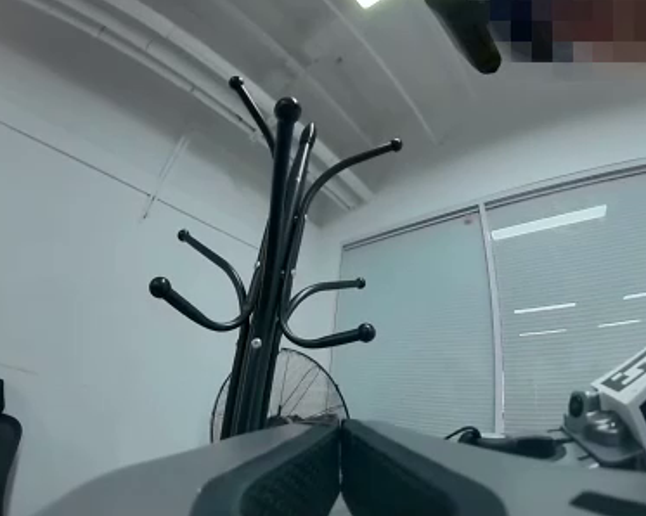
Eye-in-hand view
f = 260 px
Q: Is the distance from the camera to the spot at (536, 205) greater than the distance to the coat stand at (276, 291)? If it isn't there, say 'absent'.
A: Yes
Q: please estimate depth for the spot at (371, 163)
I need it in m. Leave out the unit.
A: 2.34
